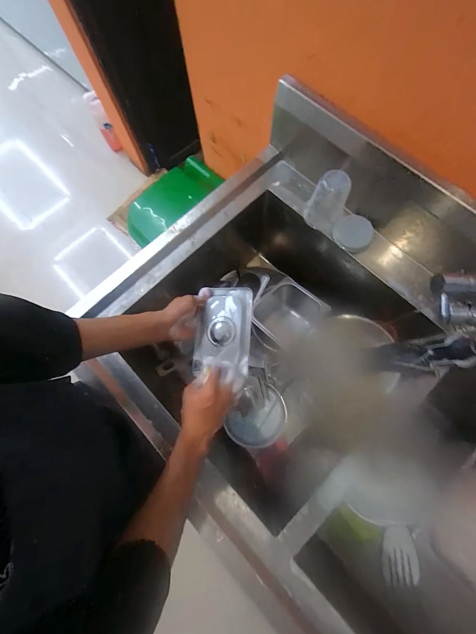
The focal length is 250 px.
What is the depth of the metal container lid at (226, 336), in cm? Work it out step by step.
Endpoints: (236, 287), (228, 382)
Real span ~ 18.5 cm
Apparent span = sqrt((236 - 228)**2 + (382 - 287)**2) = 95 px
Distance = focal length * real span / apparent span = 250 * 18.5 / 95 = 48.7 cm
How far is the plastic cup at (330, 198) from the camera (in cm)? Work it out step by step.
Endpoints: (344, 171), (314, 228)
Real span ~ 14.0 cm
Apparent span = sqrt((344 - 314)**2 + (228 - 171)**2) = 64 px
Distance = focal length * real span / apparent span = 250 * 14.0 / 64 = 54.7 cm
